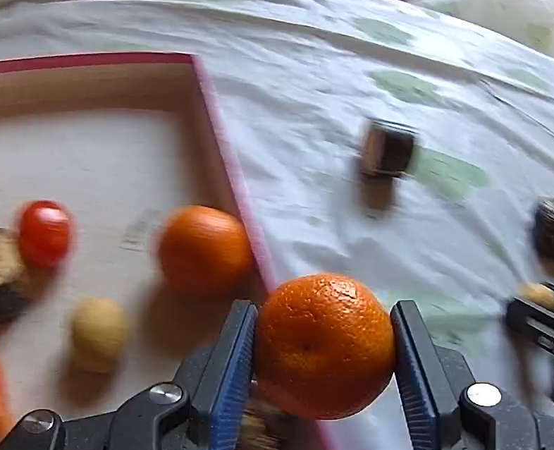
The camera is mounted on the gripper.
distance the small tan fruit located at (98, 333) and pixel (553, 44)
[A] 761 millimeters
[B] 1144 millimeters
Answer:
[A]
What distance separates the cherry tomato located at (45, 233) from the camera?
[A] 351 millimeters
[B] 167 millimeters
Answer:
[B]
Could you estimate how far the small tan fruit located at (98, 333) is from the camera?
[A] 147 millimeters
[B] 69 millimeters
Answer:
[A]
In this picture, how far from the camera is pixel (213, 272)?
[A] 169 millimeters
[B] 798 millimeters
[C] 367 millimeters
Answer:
[A]
